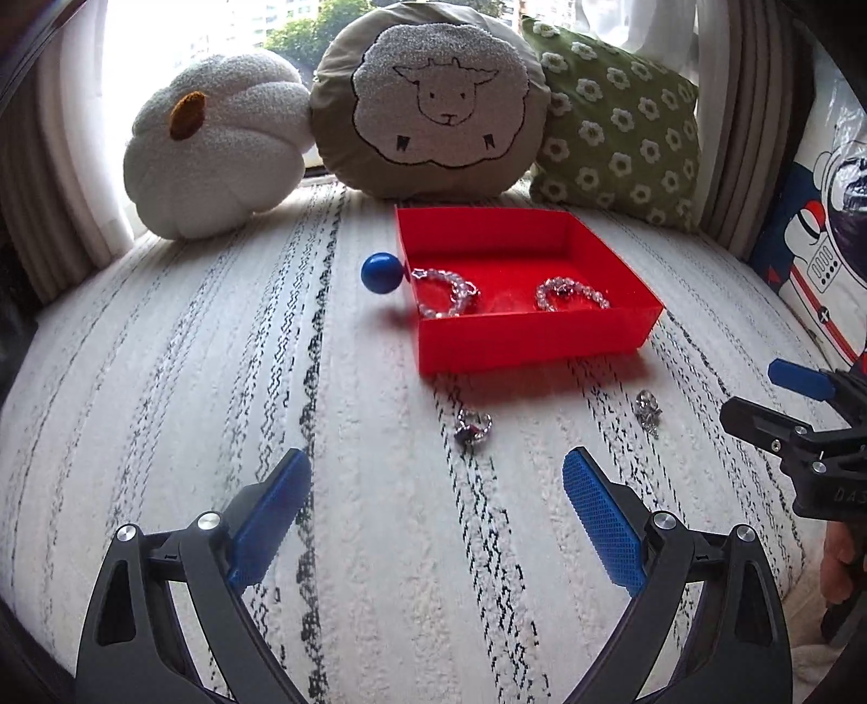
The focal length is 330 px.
Give me the width of the blue ball at pixel (380, 269), please. In millimetres, please. Format: JSON Answer: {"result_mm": 34}
The red tray at pixel (507, 250) from the blue ball at pixel (380, 269), distance, in millimetres? Format: JSON Answer: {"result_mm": 171}
Depth reading at the white pumpkin pillow at pixel (218, 145), in millimetres? Format: JSON Answer: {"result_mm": 304}
